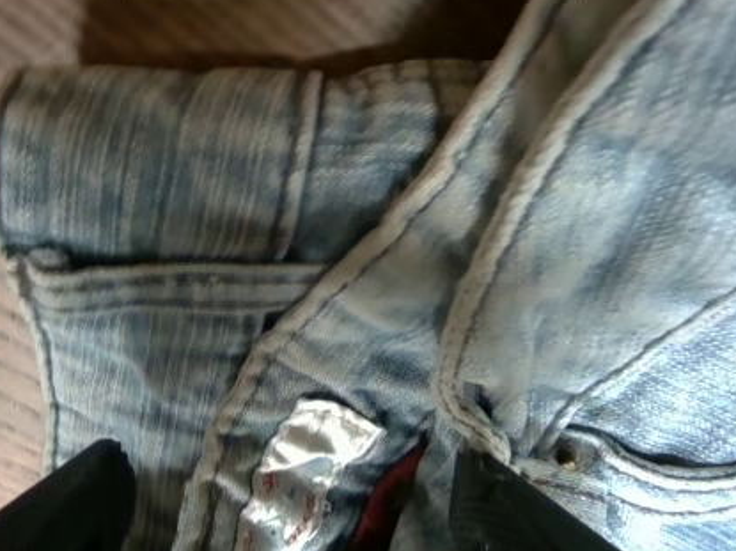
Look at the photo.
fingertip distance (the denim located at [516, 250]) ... 5.1 cm
